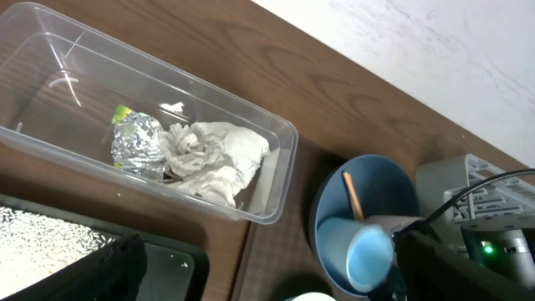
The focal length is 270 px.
Should you shift left or right to be lined up with the white tissue?
left
In this wrist-cam shot, is the foil wrapper right of the fingers? True or false?
false
Determine if the end effector, advanced 37 centimetres along its pointing direction, would still be short of the white tissue. True or false?
false
Looking down the gripper's axis, how far ahead of the tips is the foil wrapper, in cm? Just the number.
21.9
